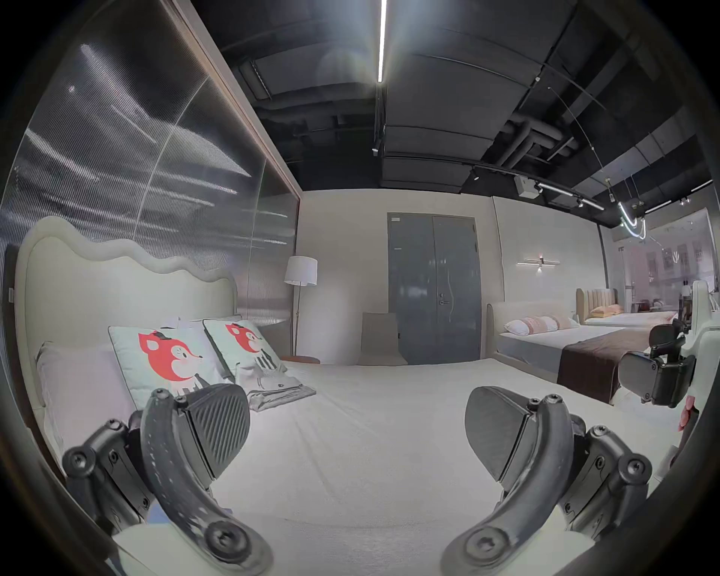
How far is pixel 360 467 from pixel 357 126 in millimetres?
3850

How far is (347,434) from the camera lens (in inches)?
22.10

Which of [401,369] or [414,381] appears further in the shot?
[401,369]

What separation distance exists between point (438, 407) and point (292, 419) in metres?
0.55

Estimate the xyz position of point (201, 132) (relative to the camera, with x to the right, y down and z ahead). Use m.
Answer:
(-1.110, -1.086, 0.946)

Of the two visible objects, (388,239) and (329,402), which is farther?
(388,239)

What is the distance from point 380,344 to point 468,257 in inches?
78.94

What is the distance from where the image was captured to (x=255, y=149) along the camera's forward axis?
5.683 ft

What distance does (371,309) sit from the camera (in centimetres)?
298.1

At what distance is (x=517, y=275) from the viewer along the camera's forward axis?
291.0cm

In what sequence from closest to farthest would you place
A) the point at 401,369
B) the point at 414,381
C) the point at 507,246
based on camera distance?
the point at 414,381 → the point at 401,369 → the point at 507,246

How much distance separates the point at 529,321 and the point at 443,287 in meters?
1.39

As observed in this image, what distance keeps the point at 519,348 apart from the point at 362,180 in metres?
3.33

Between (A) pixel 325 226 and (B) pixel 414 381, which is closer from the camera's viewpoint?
(B) pixel 414 381

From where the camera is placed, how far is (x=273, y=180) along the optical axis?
2.26 metres

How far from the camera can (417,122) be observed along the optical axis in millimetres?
1743

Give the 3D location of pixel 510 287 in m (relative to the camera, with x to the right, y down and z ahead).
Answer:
(2.414, -0.007, 2.900)

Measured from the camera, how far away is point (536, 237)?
2.95 m

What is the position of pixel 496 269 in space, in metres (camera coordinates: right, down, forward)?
(2.177, -0.301, 2.961)

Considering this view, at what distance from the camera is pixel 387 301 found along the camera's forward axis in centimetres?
299.0

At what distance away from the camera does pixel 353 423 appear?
632 millimetres

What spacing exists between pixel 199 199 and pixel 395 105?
6.218 ft

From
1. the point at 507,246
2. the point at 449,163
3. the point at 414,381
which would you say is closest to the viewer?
the point at 414,381
